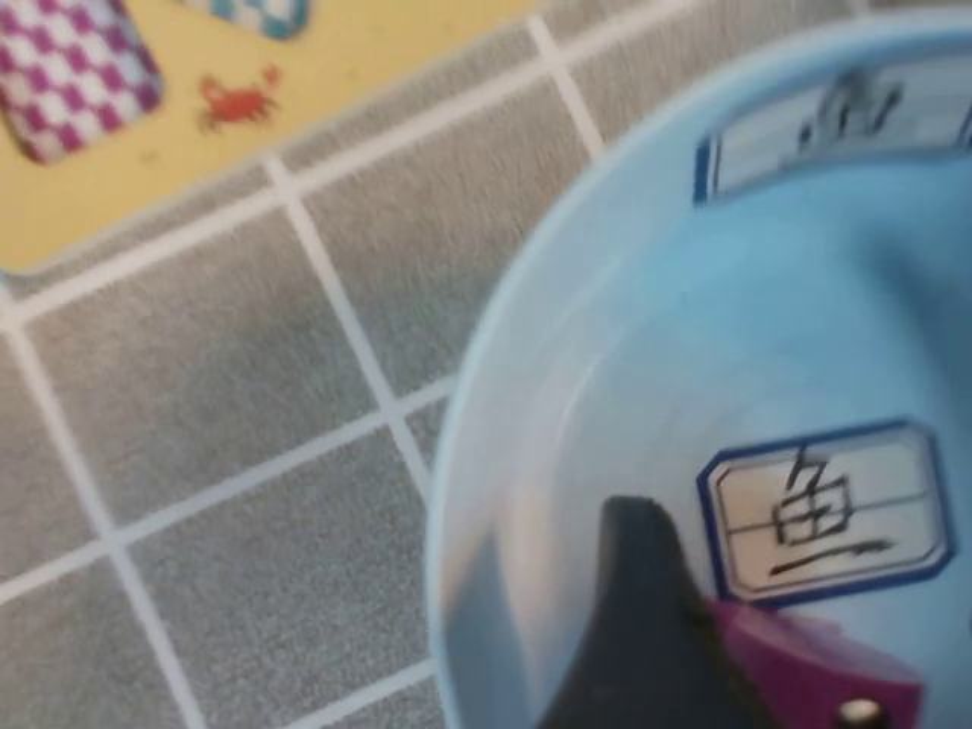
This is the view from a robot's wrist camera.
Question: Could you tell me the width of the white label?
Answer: 0.024 meters

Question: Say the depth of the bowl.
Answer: 0.136 meters

